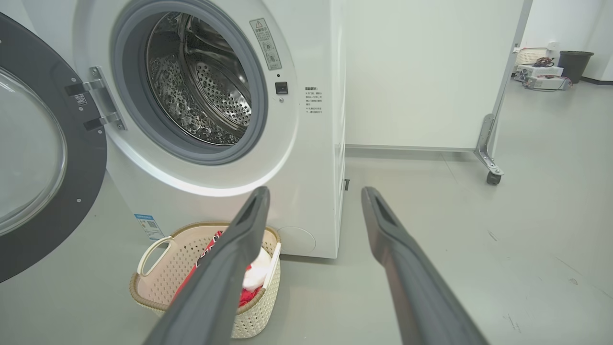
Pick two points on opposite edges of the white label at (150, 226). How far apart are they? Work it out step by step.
Real size ≈ 9.2 cm
Opposite edges: (142, 214), (158, 239)
Size in pixels = sqrt((158 - 142)^2 + (239 - 214)^2) = 30 px
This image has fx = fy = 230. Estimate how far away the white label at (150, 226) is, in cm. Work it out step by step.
Distance from the camera = focal length * real size / size in pixels = 230 * 9.2 / 30 = 70.5 cm
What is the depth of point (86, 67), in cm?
45.8
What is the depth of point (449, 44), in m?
0.81
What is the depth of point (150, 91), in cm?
55.0
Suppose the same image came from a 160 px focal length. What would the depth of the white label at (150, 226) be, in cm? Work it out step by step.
Distance from the camera = focal length * real size / size in pixels = 160 * 9.2 / 30 = 49.1 cm
